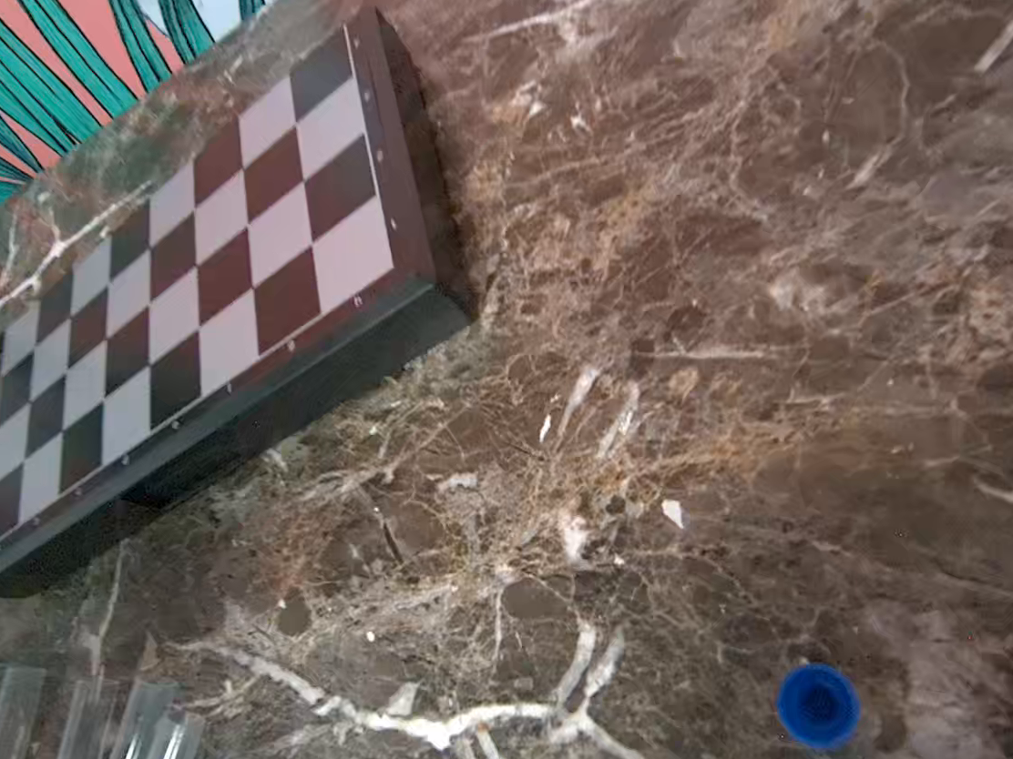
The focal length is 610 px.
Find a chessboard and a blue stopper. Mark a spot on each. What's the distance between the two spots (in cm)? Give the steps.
Chessboard: pixel (272, 284), depth ≈ 23.8 cm
Blue stopper: pixel (819, 702), depth ≈ 13.1 cm
Offset in the image plane ≈ 19.7 cm
Depth offset = 23.8 − 13.1 = 10.7 cm
Distance = √(offset in the image plane² + depth offset²) = √(19.7² + 10.7²) = 22.4 cm
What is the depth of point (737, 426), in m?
0.170
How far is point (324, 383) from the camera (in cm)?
23.0
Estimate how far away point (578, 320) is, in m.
0.203
